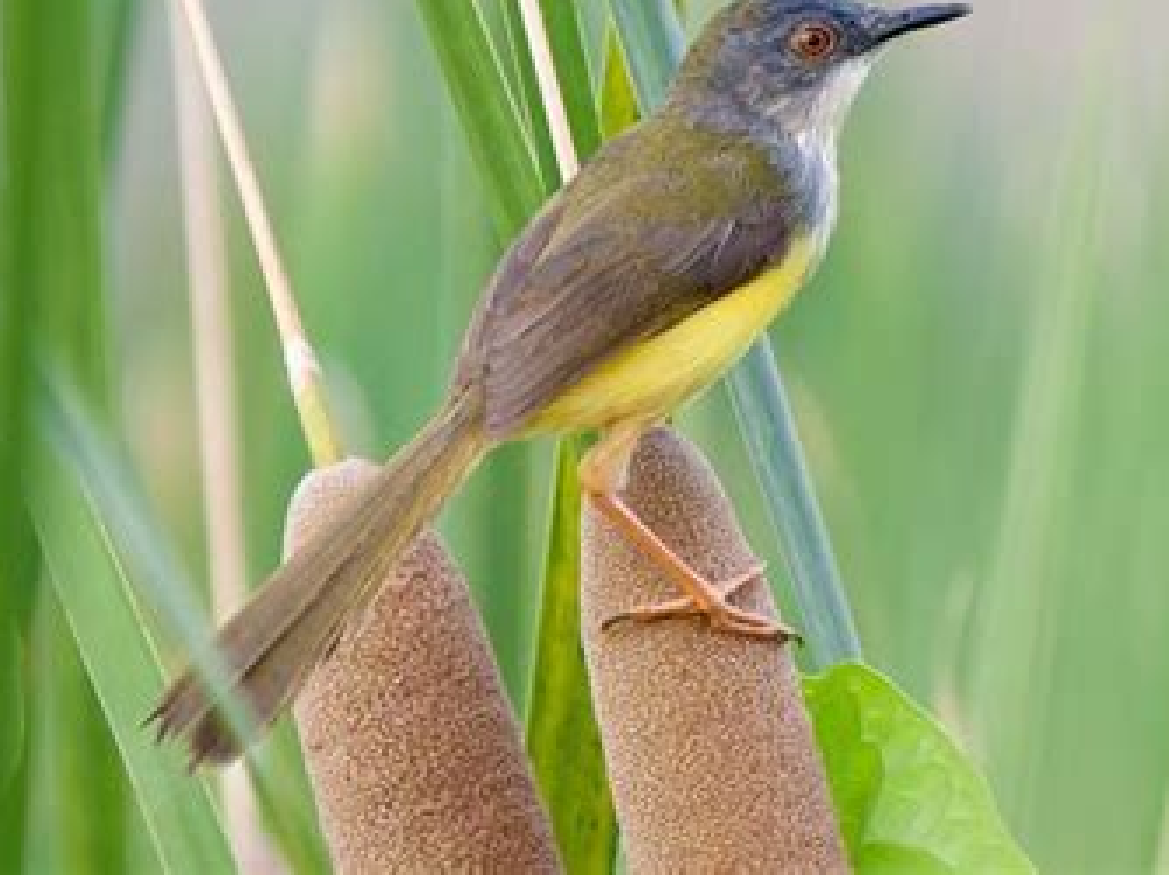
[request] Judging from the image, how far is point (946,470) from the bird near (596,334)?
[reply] The actual distance between point (946,470) and the bird near (596,334) is close to 27.0 cm.
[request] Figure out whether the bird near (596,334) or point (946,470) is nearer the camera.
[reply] Comparing point (946,470) and the bird near (596,334), the smaller distance from the camera belongs to the bird near (596,334).
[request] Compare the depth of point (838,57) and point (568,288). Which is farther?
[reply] Of point (838,57) and point (568,288), the more distant from the viewpoint is point (838,57).
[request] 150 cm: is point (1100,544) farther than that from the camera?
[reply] no
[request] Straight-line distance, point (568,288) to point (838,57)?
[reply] distance from point (568,288) to point (838,57) is roughly 11.3 cm
